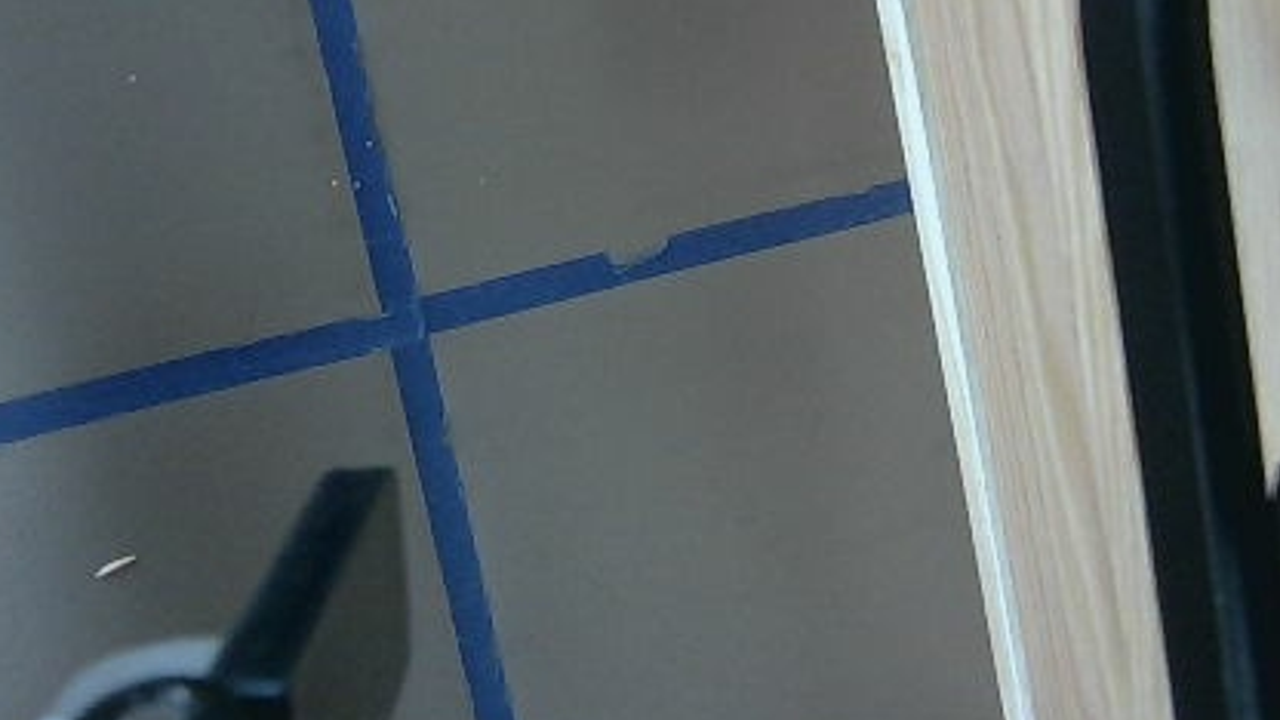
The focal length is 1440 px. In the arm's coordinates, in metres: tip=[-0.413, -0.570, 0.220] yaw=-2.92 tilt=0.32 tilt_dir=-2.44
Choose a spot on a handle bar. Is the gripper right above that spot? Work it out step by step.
Handle bar: pixel (1164, 352)
Going straight down, the gripper lands at: (554, 262)
Gap right in the picture ≈ 0.024 m
Gap up in the picture ≈ 0.022 m (as if seen from straight overhead; perspective puts the point's pixel below the landing spot)
Picture right, in the arm's axes = (cos(yaw), sin(yaw)) = (cos(-2.92), sin(-2.92)) = (-0.976, -0.220)
Picture up, in the arm's axes = (-sin(yaw), cos(yaw)) = (0.220, -0.976)
Move = gap right × picture right + gap up × picture up = 0.024 × (-0.976, -0.220) + 0.022 × (0.220, -0.976) = (-0.019, -0.027) m
New position = tip + move = (-0.413, -0.570) + (-0.019, -0.027) = (-0.432, -0.597) m
Distance to move = √((-0.019)² + (-0.027)²) = 0.033 m
Lined up (within 0.02 m)? 0.033 ≥ 0.02, so no
